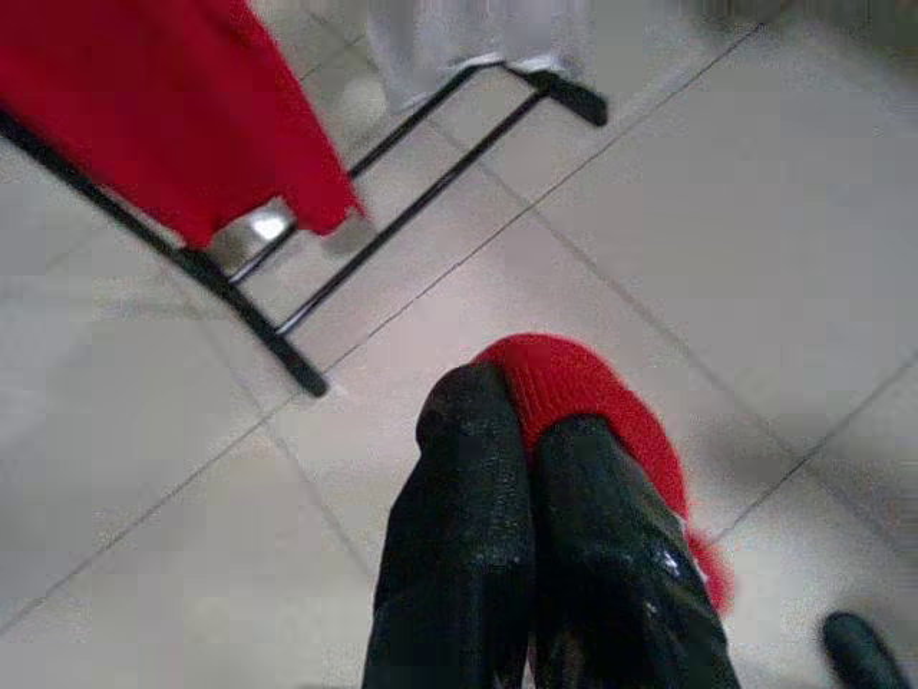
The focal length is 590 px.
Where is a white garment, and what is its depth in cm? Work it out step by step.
Location: (550, 43)
Endpoints: (375, 54), (585, 54)
Apparent size = 585 − 375 = 210 px
Physical size ≈ 35.5 cm
Distance = focal length × physical size / apparent size = 590 × 35.5 / 210 = 99.7 cm
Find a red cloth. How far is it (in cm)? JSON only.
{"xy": [555, 379], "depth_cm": 7.7}
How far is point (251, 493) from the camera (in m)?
0.89
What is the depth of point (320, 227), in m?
0.80
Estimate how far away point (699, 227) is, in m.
0.91
